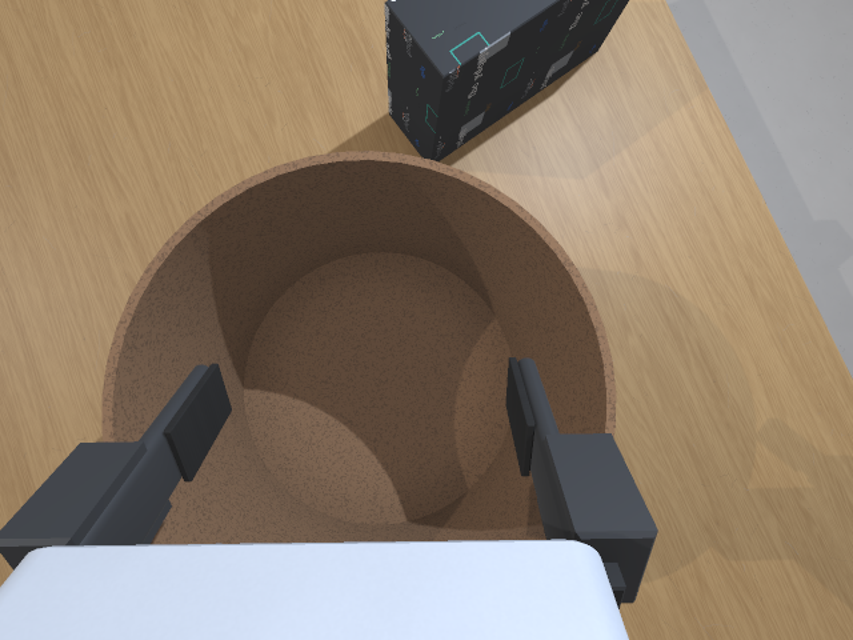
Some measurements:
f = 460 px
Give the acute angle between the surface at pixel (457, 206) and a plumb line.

0°

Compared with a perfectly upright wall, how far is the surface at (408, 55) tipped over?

0°

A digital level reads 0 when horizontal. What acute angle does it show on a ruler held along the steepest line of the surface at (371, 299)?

0°

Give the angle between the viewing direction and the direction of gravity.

7°

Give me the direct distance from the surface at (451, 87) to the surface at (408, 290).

154 mm

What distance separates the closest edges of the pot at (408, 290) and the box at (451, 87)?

74 mm

